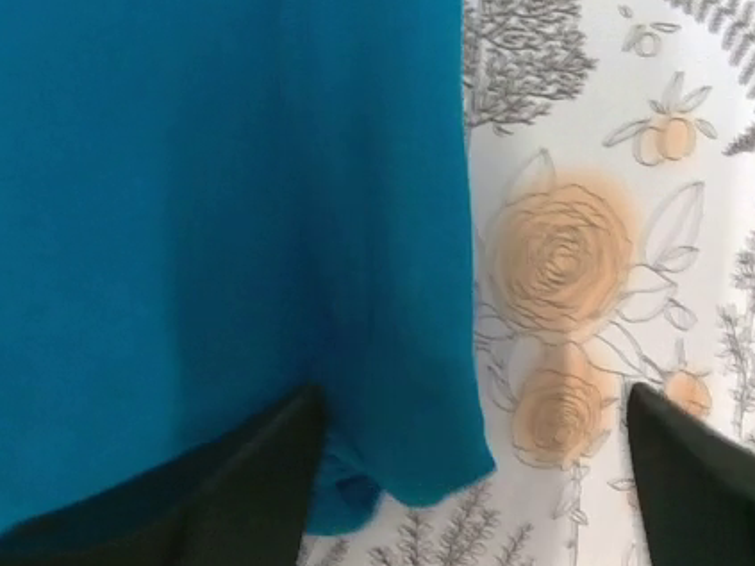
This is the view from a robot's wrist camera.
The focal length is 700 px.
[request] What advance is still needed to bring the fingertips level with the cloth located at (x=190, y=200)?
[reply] I'd say 0.018 m.
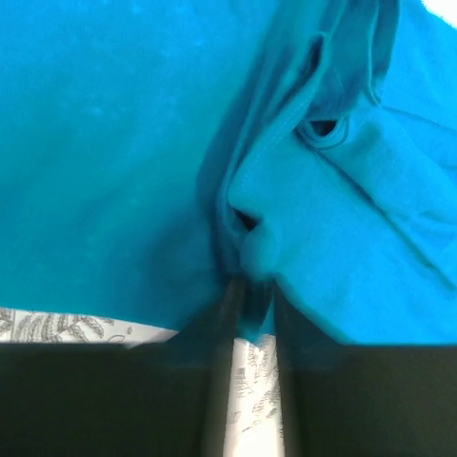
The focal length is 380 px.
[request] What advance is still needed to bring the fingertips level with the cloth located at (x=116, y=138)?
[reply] I'd say 0.036 m.
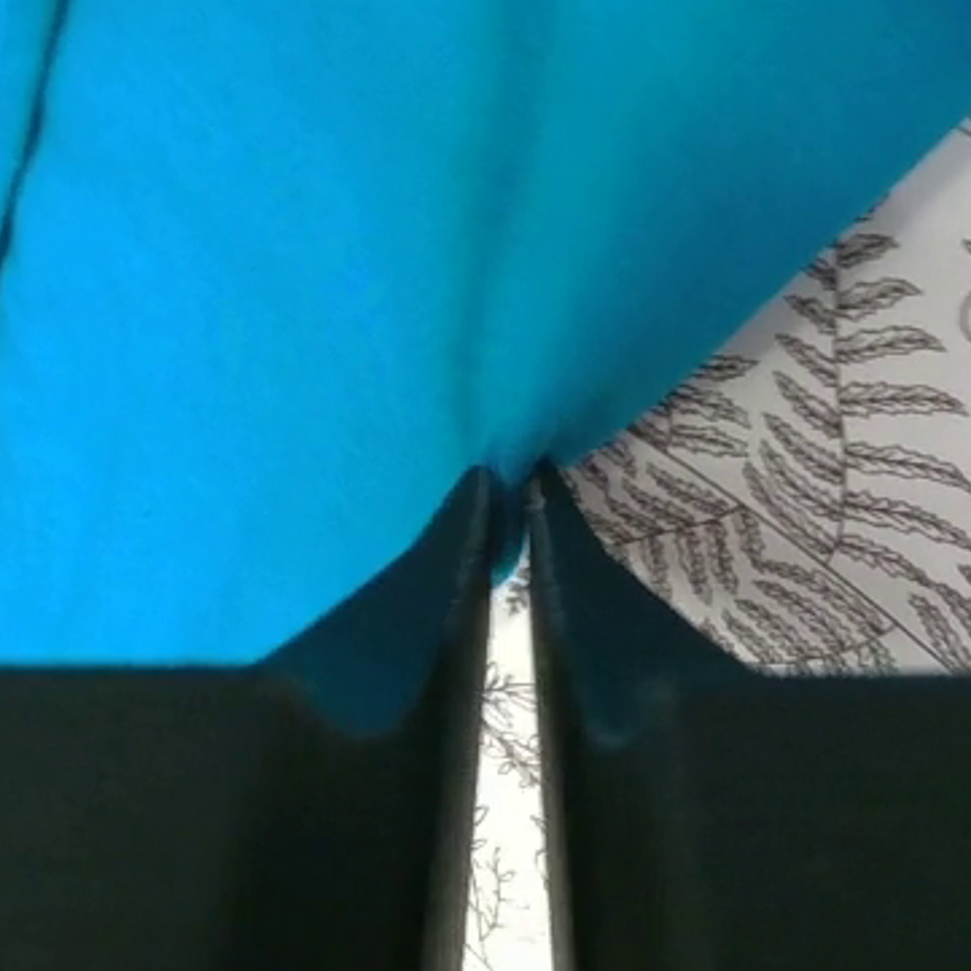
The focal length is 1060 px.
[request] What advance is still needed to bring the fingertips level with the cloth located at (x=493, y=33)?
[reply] I'd say 0.026 m.
